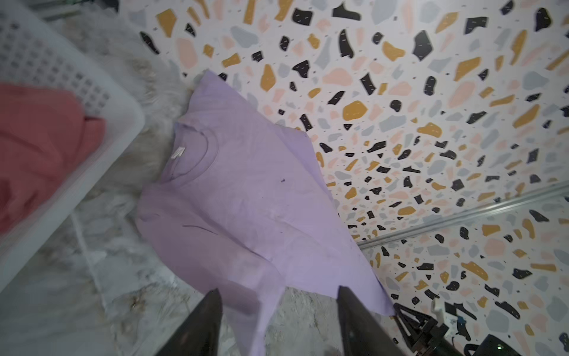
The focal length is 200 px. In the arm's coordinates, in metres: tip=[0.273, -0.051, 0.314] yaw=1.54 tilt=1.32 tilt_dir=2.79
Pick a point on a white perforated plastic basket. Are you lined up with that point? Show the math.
White perforated plastic basket: at (101, 101)
Going straight down, the gripper lands at: (83, 344)
Gap right in the picture ≈ -0.125 m (as if seen from straight overhead; perspective puts the point's pixel right of the landing spot)
Gap up in the picture ≈ 0.239 m
Picture right, in the arm's axes = (cos(yaw), sin(yaw)) = (cos(1.54), sin(1.54)) = (0.031, 1.000)
Picture up, in the arm's axes = (-sin(yaw), cos(yaw)) = (-1.000, 0.031)
Move = gap right × picture right + gap up × picture up = -0.125 × (0.031, 1.000) + 0.239 × (-1.000, 0.031) = (-0.243, -0.118) m
Target = tip + move = (0.273, -0.051) + (-0.243, -0.118) = (0.030, -0.169) m
Distance to move = √((-0.243)² + (-0.118)²) = 0.270 m
Lined up (within 0.02 m)? 0.270 ≥ 0.02, so no
